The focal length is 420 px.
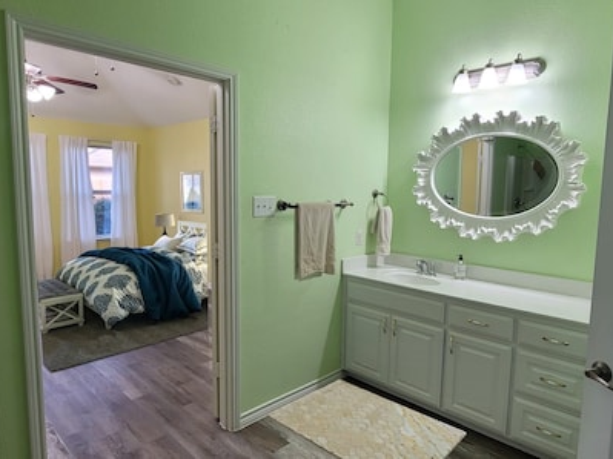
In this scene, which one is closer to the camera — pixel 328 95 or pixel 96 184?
pixel 328 95

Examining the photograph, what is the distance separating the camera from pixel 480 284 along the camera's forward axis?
2670 millimetres

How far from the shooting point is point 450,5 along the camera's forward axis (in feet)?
9.25

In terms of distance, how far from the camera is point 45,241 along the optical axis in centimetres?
588

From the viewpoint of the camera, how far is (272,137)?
7.93 ft

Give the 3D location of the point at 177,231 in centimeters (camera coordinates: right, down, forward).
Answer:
(-195, 2, 651)

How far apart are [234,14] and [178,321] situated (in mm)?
3117

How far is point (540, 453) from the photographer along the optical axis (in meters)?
2.14

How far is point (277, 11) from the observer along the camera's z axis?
2381 millimetres

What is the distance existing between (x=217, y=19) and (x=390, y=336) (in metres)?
2.10

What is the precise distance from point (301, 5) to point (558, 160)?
5.82 feet

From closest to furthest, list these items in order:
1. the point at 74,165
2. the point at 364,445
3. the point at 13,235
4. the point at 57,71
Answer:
the point at 13,235, the point at 364,445, the point at 57,71, the point at 74,165

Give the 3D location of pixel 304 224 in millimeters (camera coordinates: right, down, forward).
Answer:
(-4, -28, 2605)

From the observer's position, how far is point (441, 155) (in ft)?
9.52

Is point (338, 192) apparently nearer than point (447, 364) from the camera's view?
No

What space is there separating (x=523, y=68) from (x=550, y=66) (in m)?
0.15

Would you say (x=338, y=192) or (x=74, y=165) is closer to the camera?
(x=338, y=192)

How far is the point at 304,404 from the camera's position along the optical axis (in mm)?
2711

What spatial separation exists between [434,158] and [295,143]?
3.44 ft

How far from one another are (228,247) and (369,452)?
135 centimetres

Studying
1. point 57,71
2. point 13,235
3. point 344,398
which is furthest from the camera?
point 57,71

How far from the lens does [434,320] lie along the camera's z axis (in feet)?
8.12

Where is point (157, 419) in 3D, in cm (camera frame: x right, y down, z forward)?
(-90, 116, 261)
